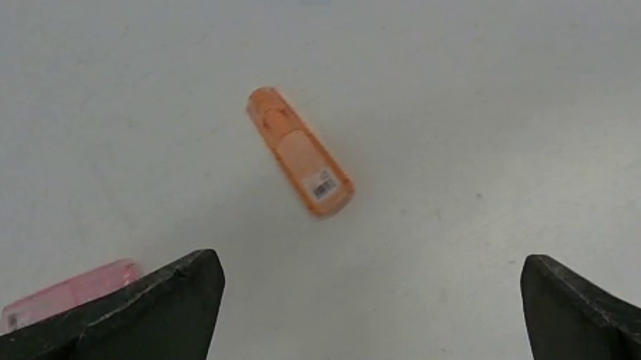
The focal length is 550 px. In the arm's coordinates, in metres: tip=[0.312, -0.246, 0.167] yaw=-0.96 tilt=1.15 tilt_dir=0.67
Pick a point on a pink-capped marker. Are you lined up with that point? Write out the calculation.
Pink-capped marker: pixel (107, 279)
Going straight down, the gripper lands at: (416, 307)
Error right in the image ~ -0.174 m
Error up in the image ~ 0.016 m
Image right, in the arm's axes = (cos(yaw), sin(yaw)) = (cos(-0.96), sin(-0.96)) = (0.574, -0.819)
Image up, in the arm's axes = (-sin(yaw), cos(yaw)) = (0.819, 0.574)
Move = error right * image right + error up * image up = -0.174 * (0.574, -0.819) + 0.016 * (0.819, 0.574) = (-0.087, 0.152) m
Target = tip + move = (0.312, -0.246) + (-0.087, 0.152) = (0.225, -0.094) m
Length of the move = sqrt((-0.087)**2 + 0.152**2) = 0.175 m
Lined up (within 0.02 m)? 0.175 >= 0.02, so no
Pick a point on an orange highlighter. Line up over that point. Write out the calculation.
Orange highlighter: pixel (319, 180)
Going straight down, the gripper lands at: (416, 307)
Error right in the image ~ -0.050 m
Error up in the image ~ 0.067 m
Image right, in the arm's axes = (cos(yaw), sin(yaw)) = (cos(-0.96), sin(-0.96)) = (0.574, -0.819)
Image up, in the arm's axes = (-sin(yaw), cos(yaw)) = (0.819, 0.574)
Move = error right * image right + error up * image up = -0.050 * (0.574, -0.819) + 0.067 * (0.819, 0.574) = (0.026, 0.079) m
Target = tip + move = (0.312, -0.246) + (0.026, 0.079) = (0.338, -0.167) m
Length of the move = sqrt(0.026**2 + 0.079**2) = 0.083 m
Already lined up (within 0.02 m)? 0.083 >= 0.02, so no
